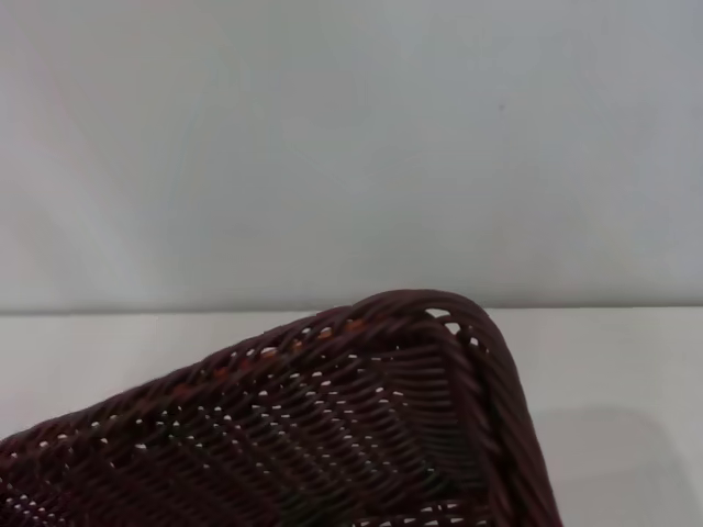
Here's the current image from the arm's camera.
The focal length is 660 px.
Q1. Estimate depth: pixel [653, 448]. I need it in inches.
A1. Pixel [653, 448] sits about 13.8 inches away.

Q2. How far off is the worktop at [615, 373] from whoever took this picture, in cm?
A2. Approximately 39.3 centimetres.

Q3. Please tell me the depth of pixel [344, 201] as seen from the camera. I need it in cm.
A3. Around 43.0 centimetres.

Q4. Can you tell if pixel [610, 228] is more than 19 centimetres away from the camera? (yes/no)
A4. yes

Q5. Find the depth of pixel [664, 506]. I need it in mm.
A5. Roughly 326 millimetres from the viewpoint.

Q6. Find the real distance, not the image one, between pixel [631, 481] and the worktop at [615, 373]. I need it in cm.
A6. I'd say 7.1 centimetres.

